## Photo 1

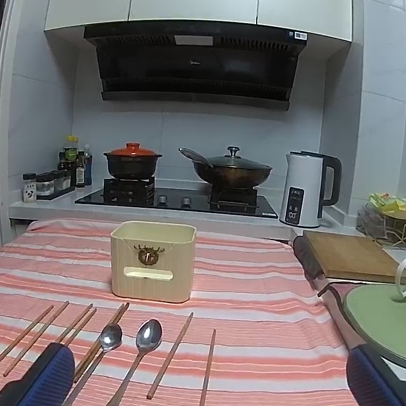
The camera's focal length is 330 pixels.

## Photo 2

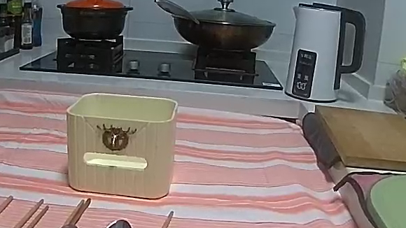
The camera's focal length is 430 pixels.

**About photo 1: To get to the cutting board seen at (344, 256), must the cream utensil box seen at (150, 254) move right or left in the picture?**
Right.

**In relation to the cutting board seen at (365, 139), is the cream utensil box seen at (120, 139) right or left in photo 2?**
Left.

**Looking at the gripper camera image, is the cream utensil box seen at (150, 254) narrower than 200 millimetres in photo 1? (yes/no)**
Yes.

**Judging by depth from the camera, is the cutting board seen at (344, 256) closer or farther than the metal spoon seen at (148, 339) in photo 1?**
Farther.

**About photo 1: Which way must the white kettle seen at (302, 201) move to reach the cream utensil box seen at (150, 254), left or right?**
Left.

